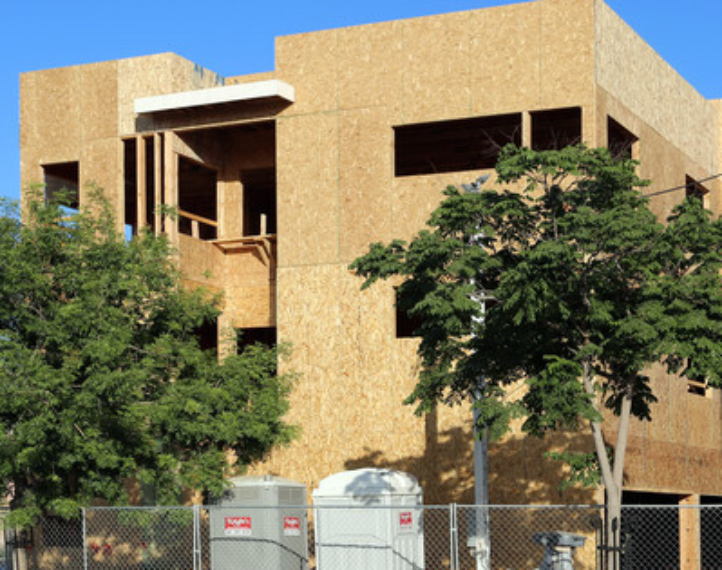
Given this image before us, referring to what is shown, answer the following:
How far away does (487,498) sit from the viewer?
2220cm

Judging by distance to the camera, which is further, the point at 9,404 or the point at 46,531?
the point at 46,531

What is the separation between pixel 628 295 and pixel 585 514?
664 cm

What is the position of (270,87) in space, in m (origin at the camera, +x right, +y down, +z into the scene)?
(-1.74, -3.80, 25.99)

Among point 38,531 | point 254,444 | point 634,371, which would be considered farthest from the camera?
point 38,531

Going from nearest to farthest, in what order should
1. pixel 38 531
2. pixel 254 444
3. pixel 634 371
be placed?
pixel 634 371 → pixel 254 444 → pixel 38 531

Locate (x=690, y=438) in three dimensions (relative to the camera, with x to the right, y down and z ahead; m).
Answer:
(6.86, 3.21, 27.46)

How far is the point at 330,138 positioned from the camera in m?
26.0

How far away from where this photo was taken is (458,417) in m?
24.3

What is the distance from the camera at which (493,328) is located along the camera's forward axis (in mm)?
17791

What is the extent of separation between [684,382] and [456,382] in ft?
33.8

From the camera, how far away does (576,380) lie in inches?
664

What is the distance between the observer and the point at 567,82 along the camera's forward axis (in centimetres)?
2399

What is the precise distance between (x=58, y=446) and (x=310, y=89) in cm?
1002

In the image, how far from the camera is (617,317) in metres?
17.3

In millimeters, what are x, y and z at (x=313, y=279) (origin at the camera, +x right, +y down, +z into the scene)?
(-901, -104, 25854)

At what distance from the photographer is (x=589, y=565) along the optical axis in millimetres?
22677

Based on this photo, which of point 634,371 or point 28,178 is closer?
point 634,371

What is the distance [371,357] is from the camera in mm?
25023

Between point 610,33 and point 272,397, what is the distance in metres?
9.19

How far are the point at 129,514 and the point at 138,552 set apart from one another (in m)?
4.77

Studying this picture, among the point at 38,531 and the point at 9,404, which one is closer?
the point at 9,404

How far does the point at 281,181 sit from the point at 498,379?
9.54 m
